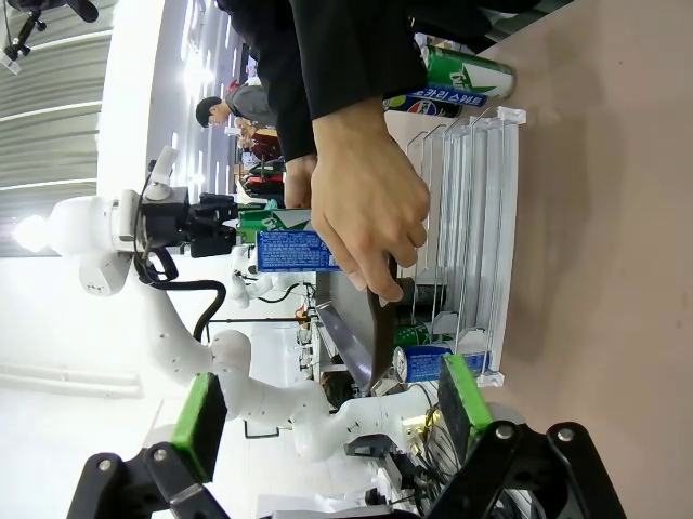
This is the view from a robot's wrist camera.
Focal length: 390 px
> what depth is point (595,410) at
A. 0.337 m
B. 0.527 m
A.
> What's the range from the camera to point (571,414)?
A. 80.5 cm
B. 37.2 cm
B.
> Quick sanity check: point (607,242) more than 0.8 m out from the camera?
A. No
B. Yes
A.
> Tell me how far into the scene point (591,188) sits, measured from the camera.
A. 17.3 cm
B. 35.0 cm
B.
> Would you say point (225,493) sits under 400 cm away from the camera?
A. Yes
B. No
A.
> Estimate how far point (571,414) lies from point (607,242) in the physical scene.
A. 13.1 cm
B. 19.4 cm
B.
